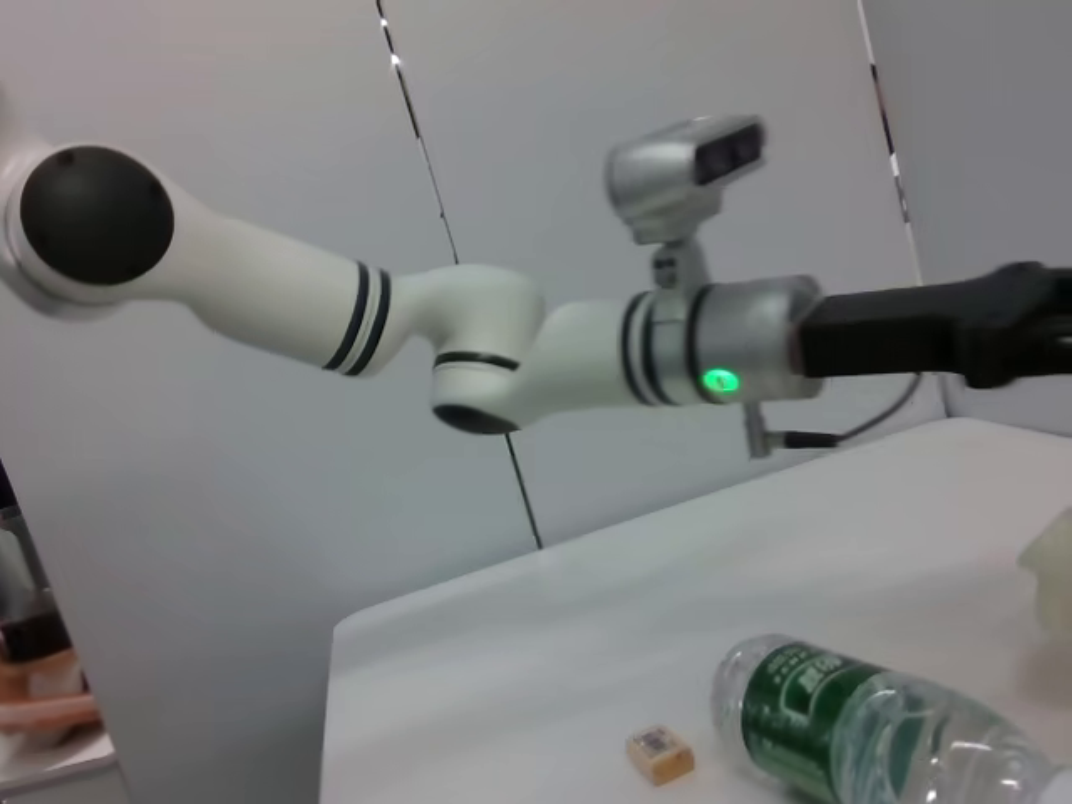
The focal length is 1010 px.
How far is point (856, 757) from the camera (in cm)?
38.3
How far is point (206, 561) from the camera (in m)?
0.856
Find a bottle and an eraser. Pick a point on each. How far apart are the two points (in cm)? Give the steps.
Bottle: at (871, 729), depth ≈ 38.4 cm
Eraser: at (662, 756), depth ≈ 48.2 cm
Difference in the image plane ≈ 8.1 cm
Depth difference = 48.2 − 38.4 = 9.8 cm
Distance = √(difference in the image plane² + depth difference²) = √(8.1² + 9.8²) = 12.7 cm
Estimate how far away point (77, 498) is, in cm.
83.3
